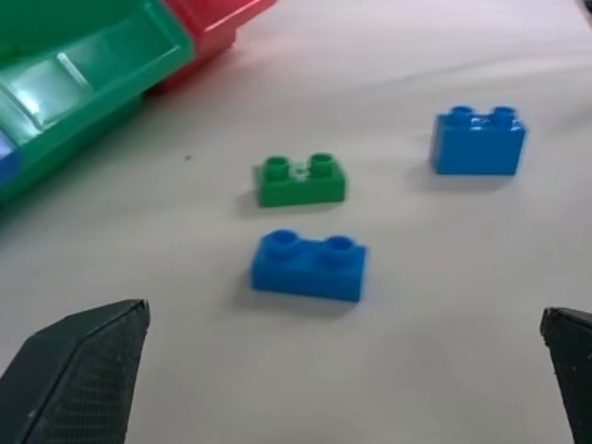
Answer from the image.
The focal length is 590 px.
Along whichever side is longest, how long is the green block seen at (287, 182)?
~3.2 cm.
